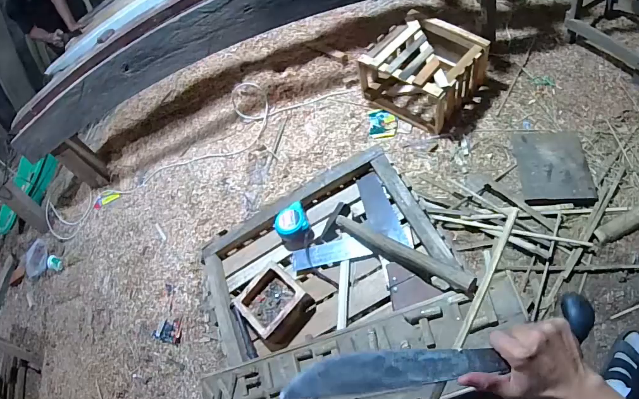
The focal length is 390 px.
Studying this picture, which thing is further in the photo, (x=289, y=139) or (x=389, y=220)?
(x=289, y=139)

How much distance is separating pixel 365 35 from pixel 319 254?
107.0cm

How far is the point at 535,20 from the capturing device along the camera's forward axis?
1.324 m

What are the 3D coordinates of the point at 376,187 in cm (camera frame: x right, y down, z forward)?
(9.6, -2.1, 65.2)

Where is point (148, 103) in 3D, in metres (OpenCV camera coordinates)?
(-0.833, -0.452, 1.683)

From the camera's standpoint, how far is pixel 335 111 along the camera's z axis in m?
1.336

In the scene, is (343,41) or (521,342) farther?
(343,41)

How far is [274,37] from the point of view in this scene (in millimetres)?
1556

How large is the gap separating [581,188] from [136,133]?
178.2 cm

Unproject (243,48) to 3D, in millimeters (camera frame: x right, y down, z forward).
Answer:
(-355, -636, 1572)

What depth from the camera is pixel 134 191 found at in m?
1.597

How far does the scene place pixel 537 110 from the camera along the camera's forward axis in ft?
3.578

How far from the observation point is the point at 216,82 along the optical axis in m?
1.572

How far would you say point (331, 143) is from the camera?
126.7 cm

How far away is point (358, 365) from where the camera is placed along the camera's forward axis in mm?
340

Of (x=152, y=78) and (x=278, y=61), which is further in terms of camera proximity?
(x=278, y=61)

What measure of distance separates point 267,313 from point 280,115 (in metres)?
0.938

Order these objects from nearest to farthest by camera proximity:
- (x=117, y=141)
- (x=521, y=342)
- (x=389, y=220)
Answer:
(x=521, y=342)
(x=389, y=220)
(x=117, y=141)

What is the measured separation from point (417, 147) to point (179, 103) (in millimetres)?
1064

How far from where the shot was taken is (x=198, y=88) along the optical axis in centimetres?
157.7

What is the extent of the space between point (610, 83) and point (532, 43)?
1.175ft

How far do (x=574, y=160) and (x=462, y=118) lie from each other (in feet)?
1.261

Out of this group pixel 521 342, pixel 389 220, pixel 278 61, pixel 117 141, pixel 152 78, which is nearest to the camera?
pixel 521 342
